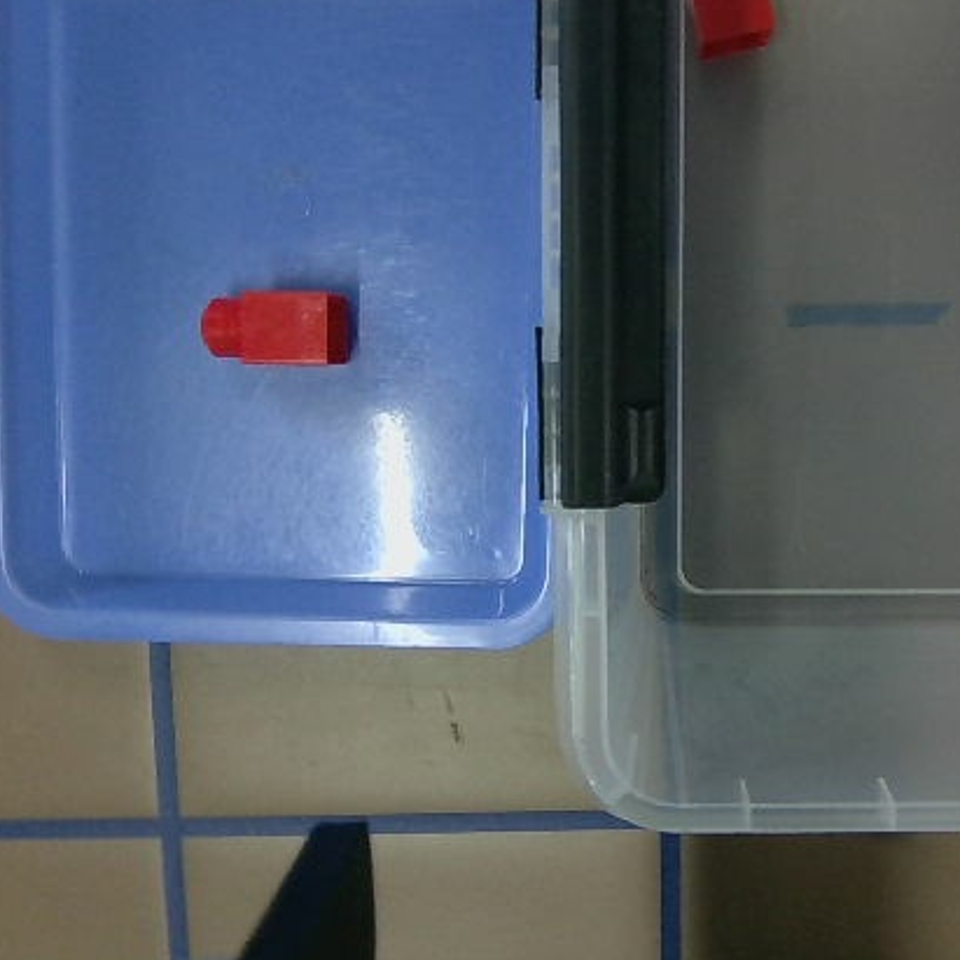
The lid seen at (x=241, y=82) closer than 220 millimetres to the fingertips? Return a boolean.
false

